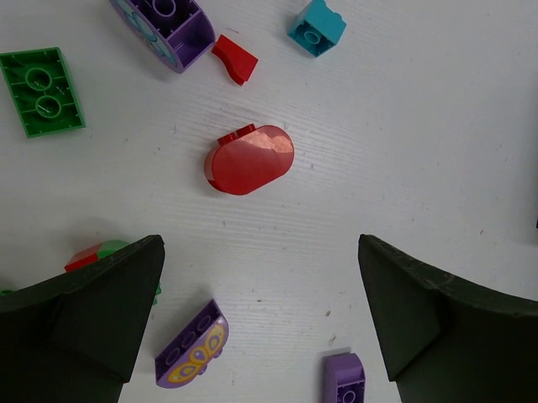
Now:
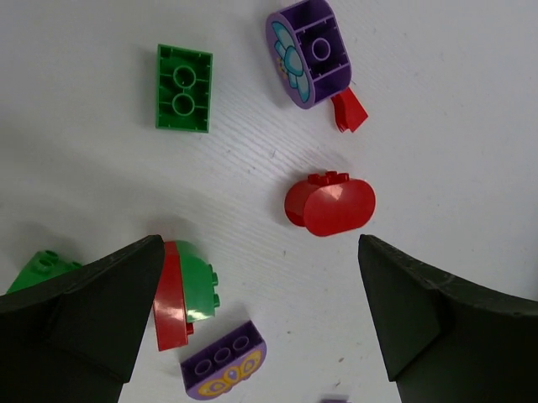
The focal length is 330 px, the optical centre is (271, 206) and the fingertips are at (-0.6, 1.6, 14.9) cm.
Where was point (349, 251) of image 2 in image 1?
[294, 203]
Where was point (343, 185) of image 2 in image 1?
[250, 137]
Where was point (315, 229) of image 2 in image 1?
[235, 189]
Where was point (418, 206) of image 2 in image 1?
[356, 136]
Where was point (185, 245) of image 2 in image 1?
[114, 244]
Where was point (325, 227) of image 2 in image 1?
[245, 185]
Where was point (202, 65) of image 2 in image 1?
[54, 62]
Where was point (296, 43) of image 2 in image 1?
[133, 7]
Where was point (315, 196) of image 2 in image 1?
[221, 156]
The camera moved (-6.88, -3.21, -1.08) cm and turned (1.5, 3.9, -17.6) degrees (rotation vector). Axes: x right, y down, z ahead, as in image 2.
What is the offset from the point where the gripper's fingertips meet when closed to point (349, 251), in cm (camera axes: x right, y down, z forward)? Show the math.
Same point in image 1: (294, 203)
Lens distortion: small
Without the rotation = (294, 203) rotated by (-1.5, -3.9, 17.6) degrees = (270, 215)
Shift in x = 270 - 349 = -79 px
Pixels from centre = 270 - 271 = -1 px
Depth = (focal length * move right - pixels from centre * move ahead) / shift = (330 * (-6.88) - (-1) * (-1.08)) / (-79) = (-2270.4 - 1.08) / (-79) = -2271.48 / (-79) = 28.8 cm
Right of the camera = (x - centre x) * depth / focal length = (349 - 271) * 28.8 / 330 = 6.8 cm
Down from the camera = (y - centre y) * depth / focal length = (251 - 206) * 28.8 / 330 = 3.9 cm
Offset = (right, down, depth) - fingertips = (6.8, 3.9, 28.8) - (-0.6, 1.6, 14.9) = (7.4, 2.3, 13.9) cm
Between the fingers? no
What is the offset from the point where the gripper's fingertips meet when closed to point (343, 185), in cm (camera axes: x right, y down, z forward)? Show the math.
Same point in image 1: (250, 137)
Lens distortion: small
Without the rotation = (250, 137) rotated by (-1.5, -3.9, 17.6) degrees = (248, 139)
Shift in x = 248 - 343 = -95 px
Pixels from centre = 248 - 271 = -23 px
Depth = (focal length * move right - pixels from centre * move ahead) / shift = (330 * (-6.88) - (-23) * (-1.08)) / (-95) = (-2270.4 - 24.84) / (-95) = -2295.24 / (-95) = 24.2 cm
Right of the camera = (x - centre x) * depth / focal length = (343 - 271) * 24.2 / 330 = 5.3 cm
Down from the camera = (y - centre y) * depth / focal length = (185 - 206) * 24.2 / 330 = -1.5 cm
Offset = (right, down, depth) - fingertips = (5.3, -1.5, 24.2) - (-0.6, 1.6, 14.9) = (5.9, -3.1, 9.3) cm
Between the fingers? no
